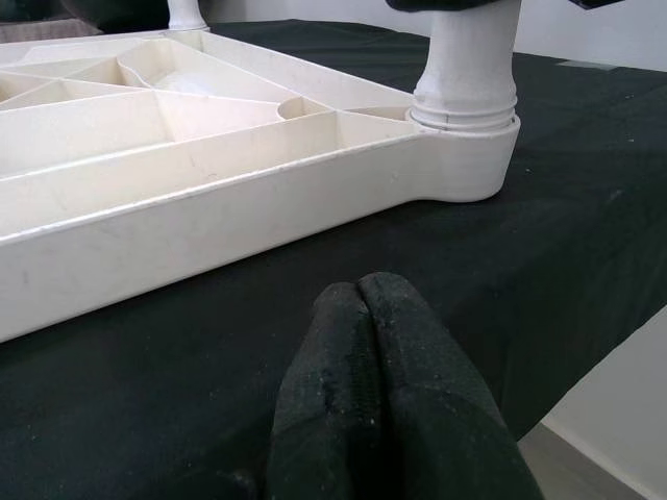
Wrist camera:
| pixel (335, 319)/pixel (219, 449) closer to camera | pixel (335, 319) |
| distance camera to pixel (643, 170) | 23.1 cm |
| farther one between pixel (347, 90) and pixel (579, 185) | pixel (347, 90) |
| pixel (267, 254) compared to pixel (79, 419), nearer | pixel (79, 419) |
